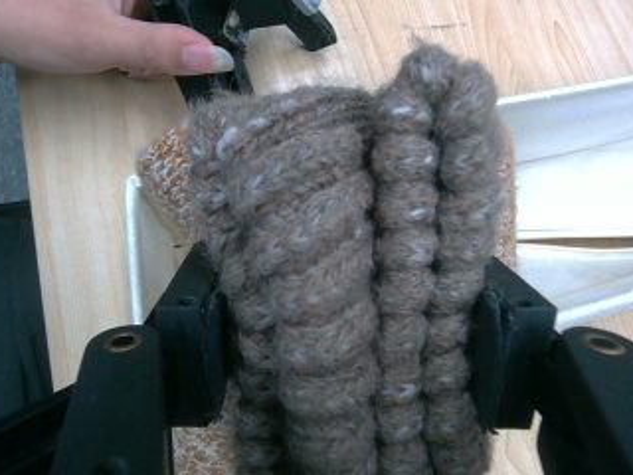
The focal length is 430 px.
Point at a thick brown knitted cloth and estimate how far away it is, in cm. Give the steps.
Location: (347, 192)
Endpoints: (214, 263), (487, 258)
Apparent size = √((487 - 214)² + (263 - 258)²) = 273 px
Physical size ≈ 5.0 cm
Depth = focal length · physical size / apparent size = 430 · 5.0 / 273 = 7.9 cm
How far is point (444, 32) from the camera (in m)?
0.34
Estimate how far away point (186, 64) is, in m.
0.21
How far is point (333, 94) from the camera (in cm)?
7.6
